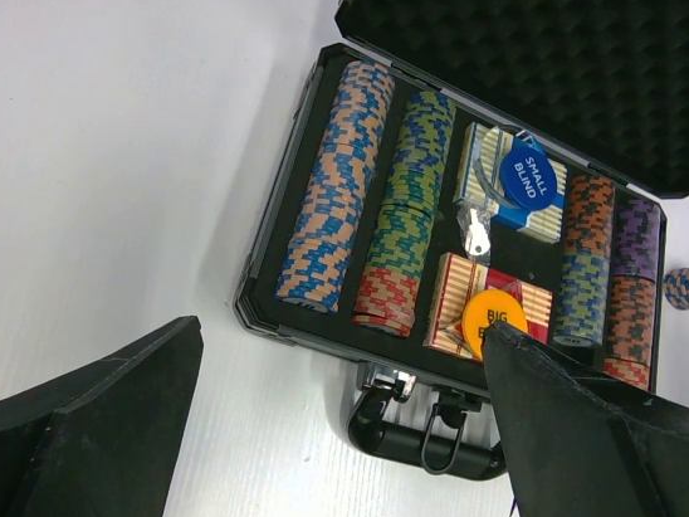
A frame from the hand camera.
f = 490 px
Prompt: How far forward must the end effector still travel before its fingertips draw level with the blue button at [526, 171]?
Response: 201 millimetres.

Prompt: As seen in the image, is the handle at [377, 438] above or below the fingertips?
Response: Below.

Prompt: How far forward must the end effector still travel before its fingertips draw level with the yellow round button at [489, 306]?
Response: 106 millimetres.

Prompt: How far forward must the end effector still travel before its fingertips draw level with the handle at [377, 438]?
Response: 45 millimetres.

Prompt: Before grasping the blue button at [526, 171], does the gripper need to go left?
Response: No.

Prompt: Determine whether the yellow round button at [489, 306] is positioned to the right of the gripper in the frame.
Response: Yes.

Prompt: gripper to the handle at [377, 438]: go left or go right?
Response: Right.

